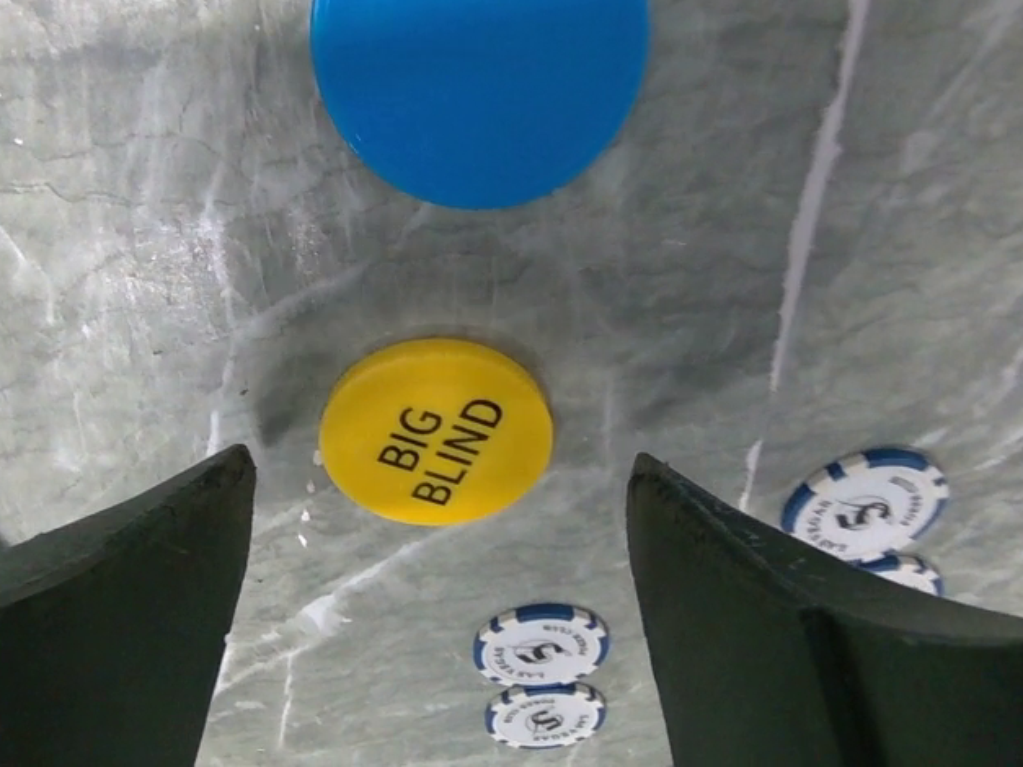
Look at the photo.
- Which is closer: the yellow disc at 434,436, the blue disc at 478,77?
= blue disc
